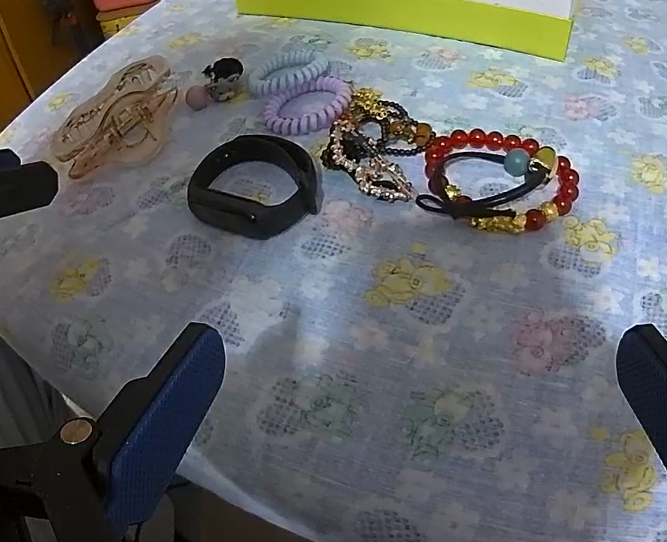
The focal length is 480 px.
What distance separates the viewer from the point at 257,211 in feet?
0.664

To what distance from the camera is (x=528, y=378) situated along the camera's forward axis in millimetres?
160

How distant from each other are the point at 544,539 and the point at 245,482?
100 millimetres

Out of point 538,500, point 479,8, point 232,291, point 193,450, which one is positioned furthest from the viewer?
point 479,8

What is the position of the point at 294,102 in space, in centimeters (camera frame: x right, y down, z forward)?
(-2.6, -10.0, 27.3)

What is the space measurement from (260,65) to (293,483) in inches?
10.07

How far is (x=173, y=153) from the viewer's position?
260 millimetres

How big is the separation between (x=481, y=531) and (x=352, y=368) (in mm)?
75

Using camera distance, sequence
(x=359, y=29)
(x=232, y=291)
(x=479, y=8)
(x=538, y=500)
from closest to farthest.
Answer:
(x=538, y=500) < (x=232, y=291) < (x=479, y=8) < (x=359, y=29)

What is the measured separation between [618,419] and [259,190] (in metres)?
0.190

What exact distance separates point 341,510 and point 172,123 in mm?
238

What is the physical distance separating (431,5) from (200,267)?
228 millimetres

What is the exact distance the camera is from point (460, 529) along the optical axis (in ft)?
0.438

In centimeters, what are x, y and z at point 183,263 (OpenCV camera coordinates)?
(-7.0, -0.2, 21.3)

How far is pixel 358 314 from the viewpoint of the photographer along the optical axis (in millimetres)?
187

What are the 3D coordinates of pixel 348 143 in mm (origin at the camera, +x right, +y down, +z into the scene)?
(7, -63, 229)

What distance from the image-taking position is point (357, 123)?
9.29 inches

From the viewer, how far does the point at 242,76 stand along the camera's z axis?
29.9 centimetres

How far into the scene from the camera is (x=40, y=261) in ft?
0.733

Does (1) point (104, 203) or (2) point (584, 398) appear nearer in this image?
(2) point (584, 398)

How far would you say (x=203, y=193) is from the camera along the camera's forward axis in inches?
8.47

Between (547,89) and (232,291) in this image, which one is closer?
(232,291)

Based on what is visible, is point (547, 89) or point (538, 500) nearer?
point (538, 500)
